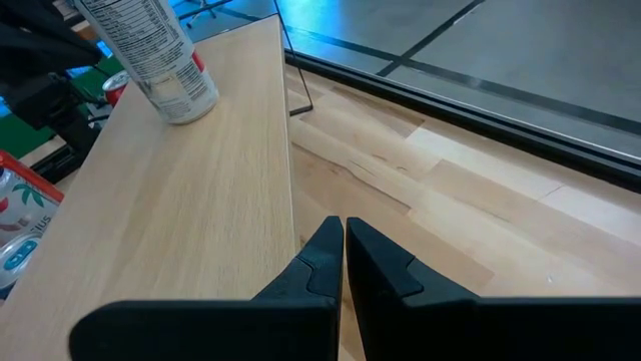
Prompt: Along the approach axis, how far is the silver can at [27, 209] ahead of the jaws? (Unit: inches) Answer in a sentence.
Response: The forward distance from the fingertips along the gripper's axis to the silver can at [27, 209] is 7.6 inches.

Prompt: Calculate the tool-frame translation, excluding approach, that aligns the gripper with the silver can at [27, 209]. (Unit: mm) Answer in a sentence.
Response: To center the silver can at [27, 209] on the tool axis, the gripper moves 300 millimeters to the left and 87 millimeters down.

